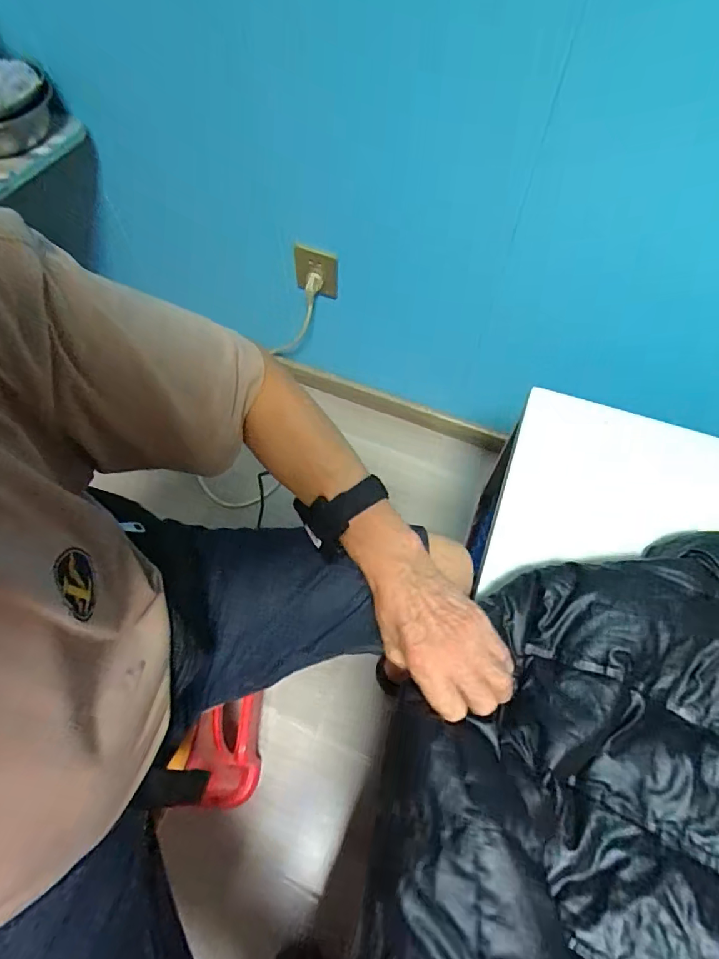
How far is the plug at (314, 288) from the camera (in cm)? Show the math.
Opposite edges: (318, 272), (307, 305)
Physical span ≈ 6.6 cm
Span in the image = √((318 - 307)² + (305 - 272)²) = 35 px
Focal length ≈ 470 px
Depth = focal length × physical span / span in the image = 470 × 6.6 / 35 = 88.6 cm
